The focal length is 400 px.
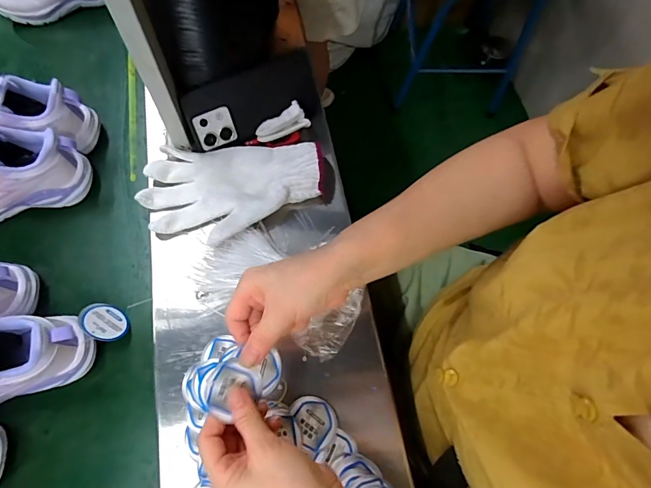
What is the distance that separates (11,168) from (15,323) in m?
0.180

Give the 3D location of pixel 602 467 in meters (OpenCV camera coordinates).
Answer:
(0.150, 0.124, 0.245)

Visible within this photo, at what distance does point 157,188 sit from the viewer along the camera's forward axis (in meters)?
0.466

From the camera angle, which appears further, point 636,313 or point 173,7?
point 173,7

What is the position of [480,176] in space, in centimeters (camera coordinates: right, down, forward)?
(13.3, -6.0, 37.7)

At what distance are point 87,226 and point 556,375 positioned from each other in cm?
51.1

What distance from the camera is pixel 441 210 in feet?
1.215

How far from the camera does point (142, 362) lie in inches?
16.55

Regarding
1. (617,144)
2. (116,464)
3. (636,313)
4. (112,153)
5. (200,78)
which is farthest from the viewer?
(112,153)

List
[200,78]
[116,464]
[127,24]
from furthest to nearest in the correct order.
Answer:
[200,78] → [116,464] → [127,24]

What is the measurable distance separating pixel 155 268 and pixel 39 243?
0.172 metres

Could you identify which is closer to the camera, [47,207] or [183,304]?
[183,304]

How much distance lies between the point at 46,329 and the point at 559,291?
0.413 metres

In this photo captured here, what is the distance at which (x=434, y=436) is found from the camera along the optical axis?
44.0 centimetres

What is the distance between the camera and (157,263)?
0.446 metres

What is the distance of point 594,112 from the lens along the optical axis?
286 mm

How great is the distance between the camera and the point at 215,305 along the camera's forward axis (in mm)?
423

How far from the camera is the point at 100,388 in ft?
1.334

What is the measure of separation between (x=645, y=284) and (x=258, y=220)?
328mm

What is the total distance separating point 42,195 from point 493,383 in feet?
1.685

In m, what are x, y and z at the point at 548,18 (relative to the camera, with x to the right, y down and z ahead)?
(0.655, -0.679, 1.317)

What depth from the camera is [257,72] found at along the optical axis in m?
0.474

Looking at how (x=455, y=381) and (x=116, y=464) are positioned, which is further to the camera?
(x=116, y=464)
